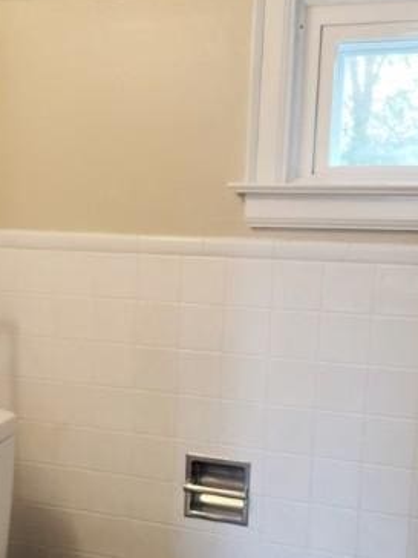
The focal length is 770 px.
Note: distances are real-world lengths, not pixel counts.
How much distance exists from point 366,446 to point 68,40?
1228 mm

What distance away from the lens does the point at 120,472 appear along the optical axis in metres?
1.97

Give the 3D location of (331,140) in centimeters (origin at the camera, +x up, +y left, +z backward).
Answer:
(32, -28, -185)

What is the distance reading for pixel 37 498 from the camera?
80.2 inches

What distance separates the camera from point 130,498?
6.45 ft

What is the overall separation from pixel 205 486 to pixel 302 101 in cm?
96

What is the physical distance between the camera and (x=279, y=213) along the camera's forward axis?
181 centimetres

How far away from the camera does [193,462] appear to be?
1.92 meters

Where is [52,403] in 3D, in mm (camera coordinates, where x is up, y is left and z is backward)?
(-335, 418, -2020)

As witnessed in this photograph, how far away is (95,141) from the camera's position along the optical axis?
6.42ft

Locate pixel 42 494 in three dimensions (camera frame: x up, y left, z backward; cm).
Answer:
(-59, 45, -203)

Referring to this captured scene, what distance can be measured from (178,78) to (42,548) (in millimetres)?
1276

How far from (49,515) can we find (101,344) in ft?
1.65

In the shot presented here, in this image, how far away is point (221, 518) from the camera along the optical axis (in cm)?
190

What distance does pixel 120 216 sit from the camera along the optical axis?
1.95 m

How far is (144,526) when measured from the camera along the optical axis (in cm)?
195

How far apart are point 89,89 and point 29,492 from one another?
1.07 m

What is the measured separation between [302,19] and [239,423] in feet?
3.13
